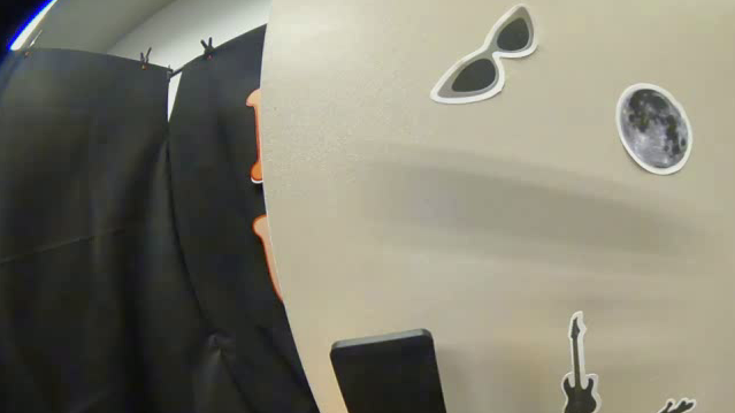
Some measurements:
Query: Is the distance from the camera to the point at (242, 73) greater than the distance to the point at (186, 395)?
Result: Yes.
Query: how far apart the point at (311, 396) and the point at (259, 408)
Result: Approx. 184 mm.
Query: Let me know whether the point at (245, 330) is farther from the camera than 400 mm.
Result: Yes.
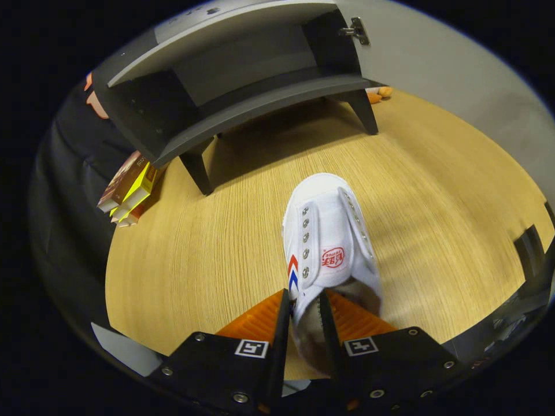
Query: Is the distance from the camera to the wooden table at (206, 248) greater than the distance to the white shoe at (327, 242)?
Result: Yes.
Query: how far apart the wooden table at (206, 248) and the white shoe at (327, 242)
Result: Approx. 203 mm.
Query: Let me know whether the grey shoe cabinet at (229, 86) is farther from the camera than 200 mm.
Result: Yes.
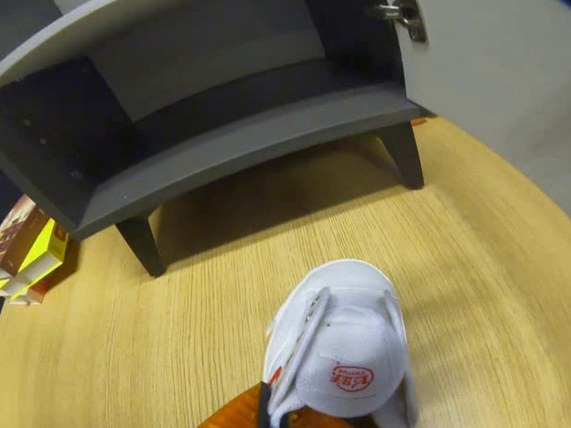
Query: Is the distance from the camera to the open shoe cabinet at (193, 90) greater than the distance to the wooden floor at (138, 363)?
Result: Yes.
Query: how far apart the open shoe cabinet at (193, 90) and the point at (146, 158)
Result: Approx. 236 mm.
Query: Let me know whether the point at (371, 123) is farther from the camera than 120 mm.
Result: Yes.
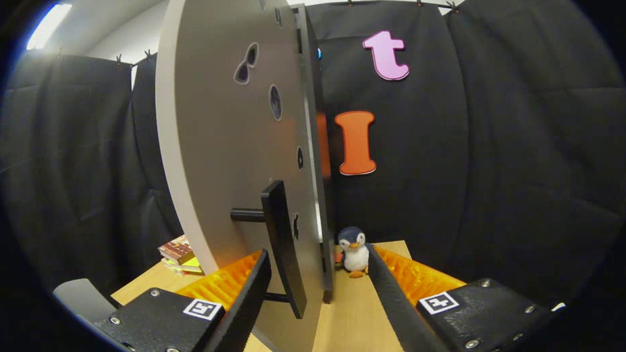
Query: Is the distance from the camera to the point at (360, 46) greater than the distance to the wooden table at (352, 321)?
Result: Yes.
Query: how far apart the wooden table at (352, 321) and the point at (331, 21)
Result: Approx. 1326 mm.
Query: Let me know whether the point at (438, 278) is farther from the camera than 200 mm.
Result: No.
